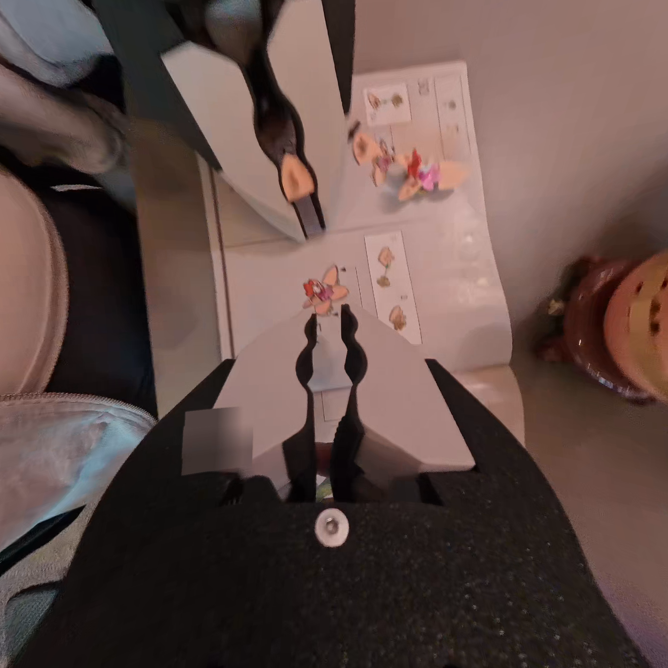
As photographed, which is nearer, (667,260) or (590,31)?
(667,260)

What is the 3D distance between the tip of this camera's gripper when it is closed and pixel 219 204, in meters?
0.107

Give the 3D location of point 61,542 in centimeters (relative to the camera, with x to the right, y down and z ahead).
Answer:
(-87.9, 67.0, 90.2)

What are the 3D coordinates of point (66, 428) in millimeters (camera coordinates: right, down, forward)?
(-188, 67, 198)

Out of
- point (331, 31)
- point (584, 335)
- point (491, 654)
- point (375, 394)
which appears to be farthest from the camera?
point (584, 335)

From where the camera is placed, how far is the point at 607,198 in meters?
0.181

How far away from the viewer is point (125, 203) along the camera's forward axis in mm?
279

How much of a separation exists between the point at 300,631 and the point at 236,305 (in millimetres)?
160

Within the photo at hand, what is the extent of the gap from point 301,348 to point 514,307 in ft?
0.503

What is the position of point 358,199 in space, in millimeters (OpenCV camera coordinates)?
(16, -85, 178)

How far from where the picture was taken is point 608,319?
0.459ft

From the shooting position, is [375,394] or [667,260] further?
[667,260]

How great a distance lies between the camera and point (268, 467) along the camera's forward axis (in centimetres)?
6.5

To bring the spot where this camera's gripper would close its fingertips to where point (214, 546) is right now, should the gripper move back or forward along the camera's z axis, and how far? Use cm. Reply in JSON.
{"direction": "back", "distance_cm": 9.6}

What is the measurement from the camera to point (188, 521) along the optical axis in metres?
0.053

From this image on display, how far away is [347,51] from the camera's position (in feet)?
0.386

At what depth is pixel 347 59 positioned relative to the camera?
119mm

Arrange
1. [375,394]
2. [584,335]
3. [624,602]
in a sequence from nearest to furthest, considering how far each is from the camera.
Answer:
[375,394] → [584,335] → [624,602]

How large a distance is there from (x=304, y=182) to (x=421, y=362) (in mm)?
108

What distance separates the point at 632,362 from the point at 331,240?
16.3cm

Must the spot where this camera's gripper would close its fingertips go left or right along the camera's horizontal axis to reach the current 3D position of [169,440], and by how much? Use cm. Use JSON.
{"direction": "left", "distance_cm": 3.8}

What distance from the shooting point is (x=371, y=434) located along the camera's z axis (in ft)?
0.228

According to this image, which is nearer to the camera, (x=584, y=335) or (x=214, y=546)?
(x=214, y=546)

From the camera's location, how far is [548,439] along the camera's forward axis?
0.583 ft

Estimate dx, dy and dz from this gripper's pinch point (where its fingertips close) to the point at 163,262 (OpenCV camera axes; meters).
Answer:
(-0.107, -0.035, 0.035)

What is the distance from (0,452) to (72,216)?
0.602 feet

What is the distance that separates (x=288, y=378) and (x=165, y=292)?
136 mm
